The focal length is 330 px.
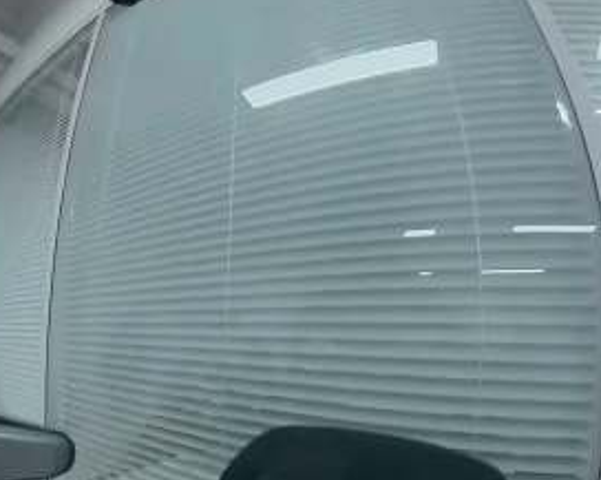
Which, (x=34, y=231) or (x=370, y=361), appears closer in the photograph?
(x=370, y=361)

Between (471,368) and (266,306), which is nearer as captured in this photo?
(471,368)

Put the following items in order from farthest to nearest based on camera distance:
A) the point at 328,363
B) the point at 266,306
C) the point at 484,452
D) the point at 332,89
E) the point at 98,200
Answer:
the point at 98,200 > the point at 332,89 > the point at 266,306 > the point at 328,363 > the point at 484,452

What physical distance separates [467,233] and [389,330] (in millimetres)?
159

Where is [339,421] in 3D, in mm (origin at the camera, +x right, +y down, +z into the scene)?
(61, 236, 408)

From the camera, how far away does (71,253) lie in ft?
2.373

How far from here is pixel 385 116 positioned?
529 millimetres

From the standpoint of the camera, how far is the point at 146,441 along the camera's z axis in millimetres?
494

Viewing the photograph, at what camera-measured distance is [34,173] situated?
0.916 meters

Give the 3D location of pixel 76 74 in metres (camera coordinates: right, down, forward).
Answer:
(-0.710, -0.615, 0.981)

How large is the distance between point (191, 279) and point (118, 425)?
342 millimetres

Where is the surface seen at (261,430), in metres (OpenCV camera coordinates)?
(-0.048, 0.277, 0.437)

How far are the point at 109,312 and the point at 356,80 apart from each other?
64.2 cm

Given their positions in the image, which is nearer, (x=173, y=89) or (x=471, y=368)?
(x=471, y=368)

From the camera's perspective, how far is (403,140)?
506 millimetres

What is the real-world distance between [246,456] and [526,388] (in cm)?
34.5

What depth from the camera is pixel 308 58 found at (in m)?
0.620

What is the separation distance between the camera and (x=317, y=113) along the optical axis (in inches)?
22.64

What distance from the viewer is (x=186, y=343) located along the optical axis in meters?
0.531

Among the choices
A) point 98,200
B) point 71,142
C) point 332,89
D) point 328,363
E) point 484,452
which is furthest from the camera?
point 71,142

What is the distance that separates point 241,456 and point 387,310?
263 millimetres

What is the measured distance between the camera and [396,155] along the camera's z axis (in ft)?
1.649

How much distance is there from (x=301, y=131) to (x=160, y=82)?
43.6 centimetres
